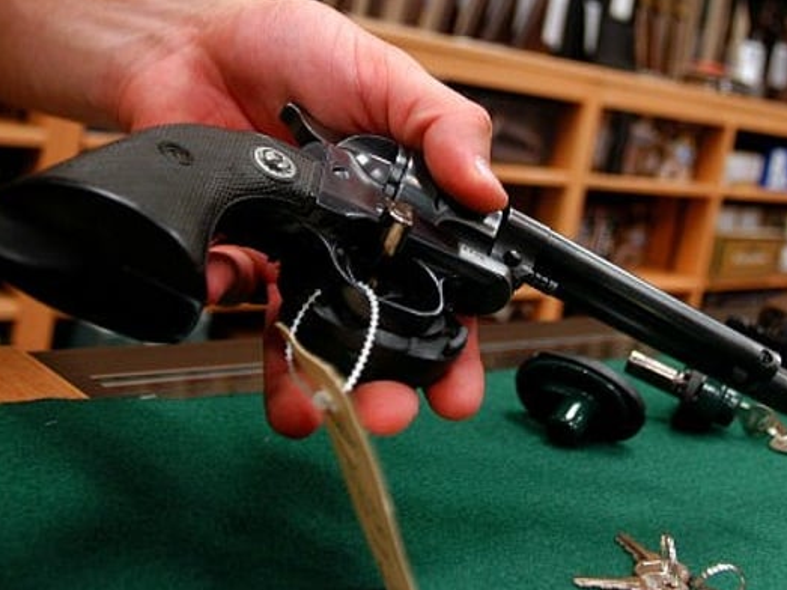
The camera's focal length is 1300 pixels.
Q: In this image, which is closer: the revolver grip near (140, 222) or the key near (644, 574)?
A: revolver grip
